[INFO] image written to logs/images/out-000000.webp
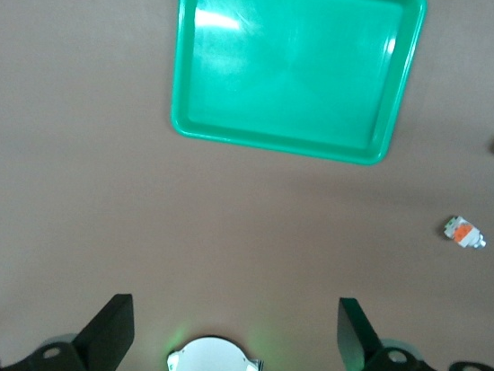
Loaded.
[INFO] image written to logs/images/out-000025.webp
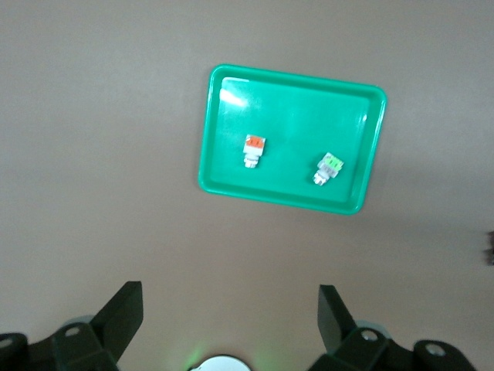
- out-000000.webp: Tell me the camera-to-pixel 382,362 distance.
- Pixel 382,362 sits about 10.1 centimeters away.
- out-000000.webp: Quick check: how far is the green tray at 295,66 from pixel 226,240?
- It comes to 31.7 centimeters.
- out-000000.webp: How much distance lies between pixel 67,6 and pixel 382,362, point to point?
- 60.0 centimeters
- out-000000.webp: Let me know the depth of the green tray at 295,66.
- It's roughly 51.9 centimeters from the lens.
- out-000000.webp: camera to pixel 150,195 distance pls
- Around 60.8 centimeters.
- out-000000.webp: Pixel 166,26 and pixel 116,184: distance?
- It comes to 27.1 centimeters.
